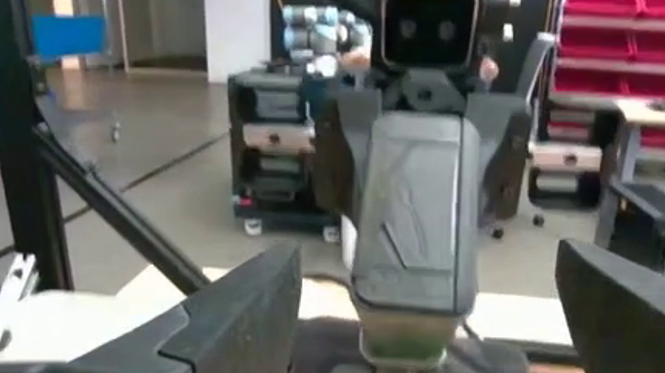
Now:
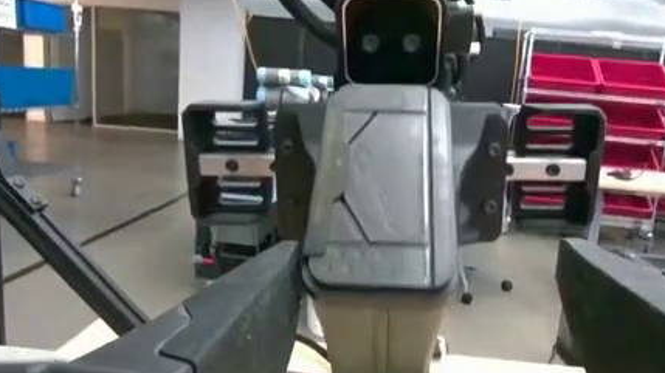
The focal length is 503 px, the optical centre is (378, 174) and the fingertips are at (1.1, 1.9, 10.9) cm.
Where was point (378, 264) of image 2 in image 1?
[411, 286]
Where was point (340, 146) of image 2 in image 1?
[383, 177]
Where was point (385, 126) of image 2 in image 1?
[422, 158]
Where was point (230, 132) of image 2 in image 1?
[271, 104]
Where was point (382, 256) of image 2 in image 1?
[415, 279]
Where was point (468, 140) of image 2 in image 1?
[493, 136]
